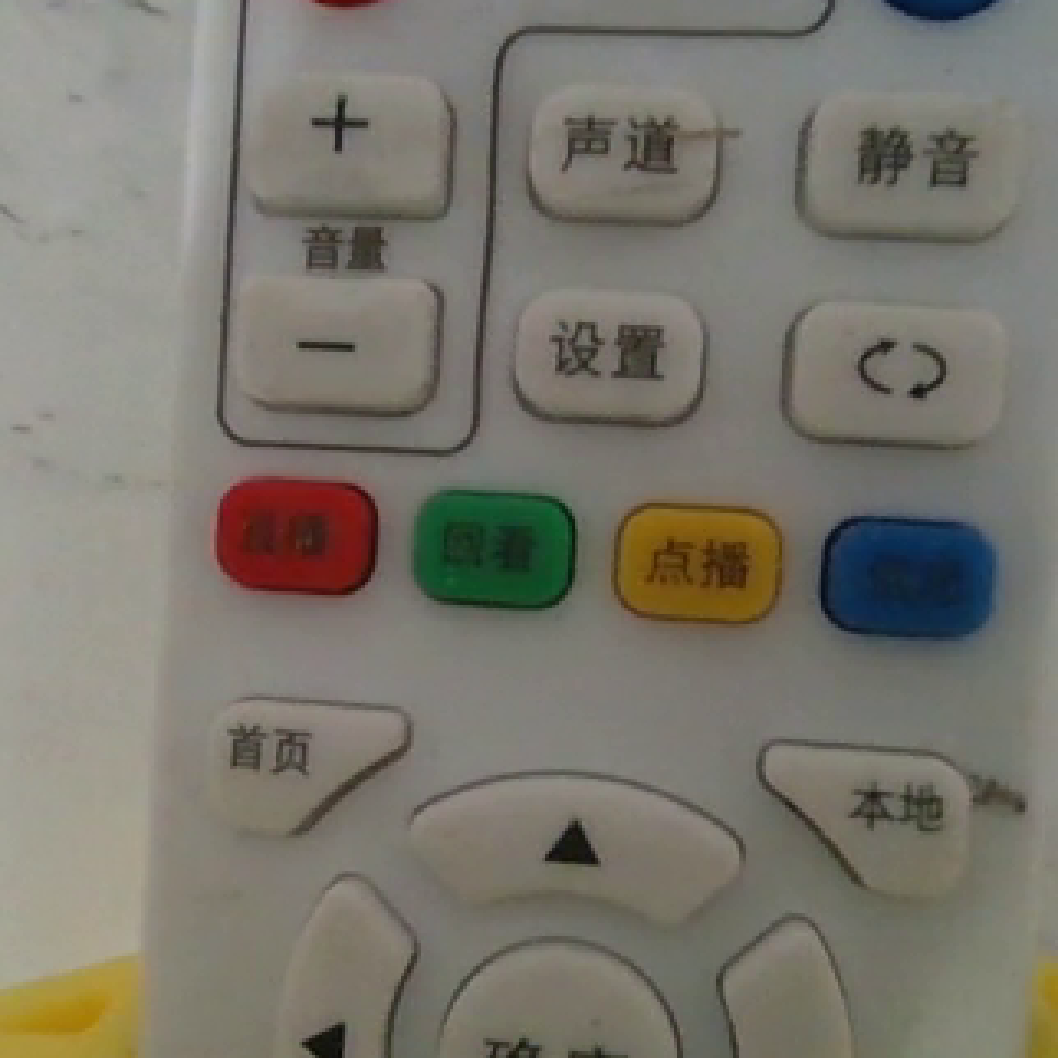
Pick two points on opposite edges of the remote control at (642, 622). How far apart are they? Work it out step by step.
True size ~ 4.5 cm
Edge pixels: (170, 595), (1039, 645)
Apparent size = sqrt((1039 - 170)**2 + (645 - 595)**2) = 870 px
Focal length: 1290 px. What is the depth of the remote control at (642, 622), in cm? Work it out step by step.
Depth = focal length * true size / apparent size = 1290 * 4.5 / 870 = 6.7 cm
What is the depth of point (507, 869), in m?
0.066
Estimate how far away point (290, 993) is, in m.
0.068
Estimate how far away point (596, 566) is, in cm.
6.6
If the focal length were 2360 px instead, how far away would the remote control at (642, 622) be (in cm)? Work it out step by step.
Depth = focal length * true size / apparent size = 2360 * 4.5 / 870 = 12.2 cm
